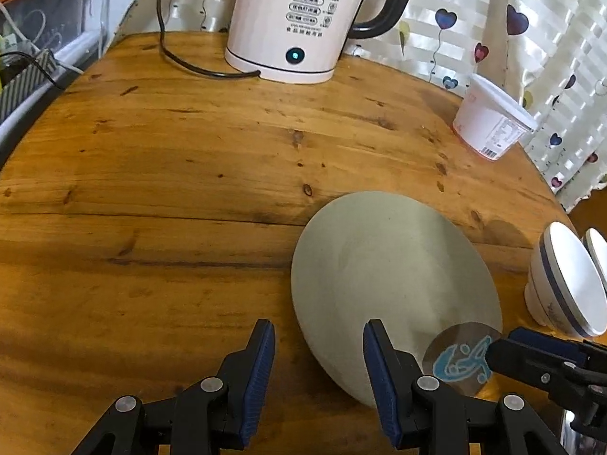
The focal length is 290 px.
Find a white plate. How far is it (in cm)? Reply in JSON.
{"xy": [375, 255], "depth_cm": 18.0}
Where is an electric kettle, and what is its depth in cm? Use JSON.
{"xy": [306, 31], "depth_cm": 24.3}
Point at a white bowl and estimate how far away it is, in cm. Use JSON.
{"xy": [566, 298], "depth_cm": 15.6}
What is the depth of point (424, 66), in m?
0.485
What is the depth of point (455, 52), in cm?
45.2
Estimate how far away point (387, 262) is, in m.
0.181
